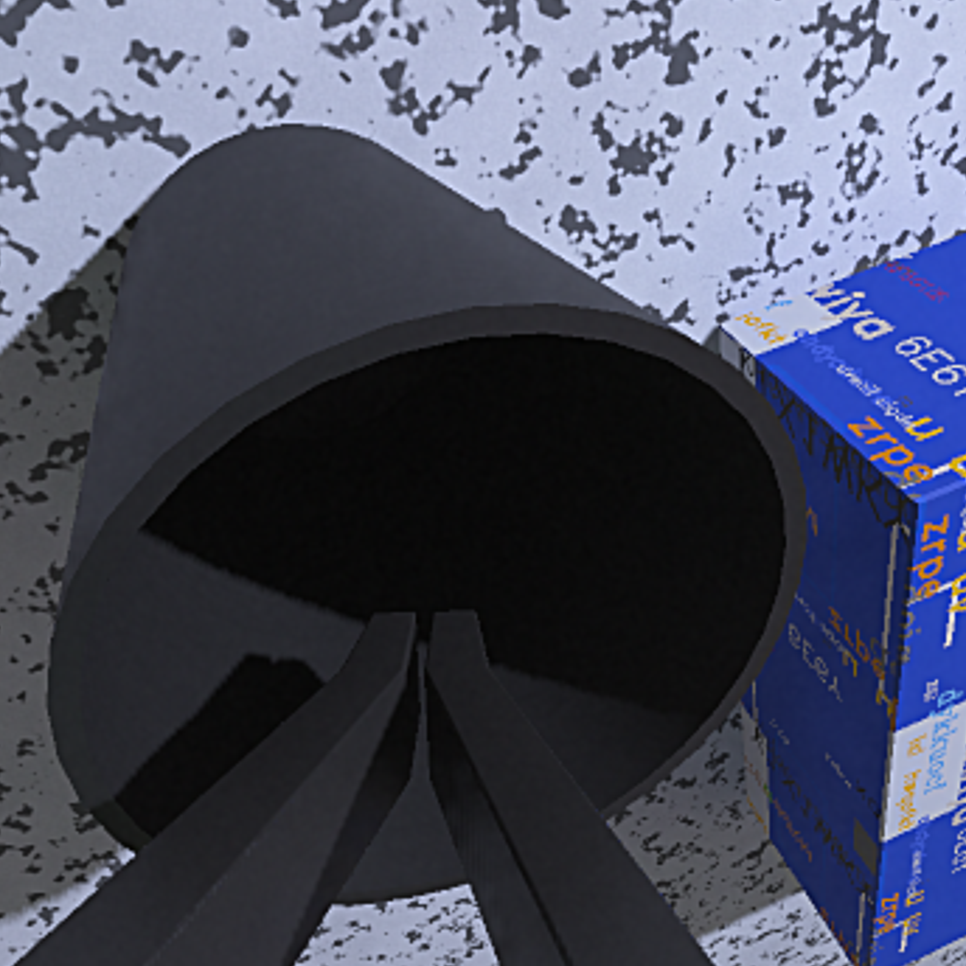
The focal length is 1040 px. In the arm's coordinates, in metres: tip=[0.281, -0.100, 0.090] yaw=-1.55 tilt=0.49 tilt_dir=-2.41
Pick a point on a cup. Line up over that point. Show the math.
Cup: at (400, 492)
Where the gripper would land: (311, 385)
Gap right in the image ≈ 0.011 m
Gap up in the image ≈ -0.013 m
Image right, in the arm's axes = (cos(yaw), sin(yaw)) = (cos(-1.55), sin(-1.55)) = (0.021, -1.000)
Image up, in the arm's axes = (-sin(yaw), cos(yaw)) = (1.000, 0.021)
Move = gap right × image right + gap up × image up = 0.011 × (0.021, -1.000) + (-0.013) × (1.000, 0.021) = (-0.013, -0.011) m
Goal = tip + move = (0.281, -0.100) + (-0.013, -0.011) = (0.268, -0.111) m
Length of the move = √((-0.013)² + (-0.011)²) = 0.017 m
Already lined up (within 0.02 m)? 0.017 < 0.02, so yes
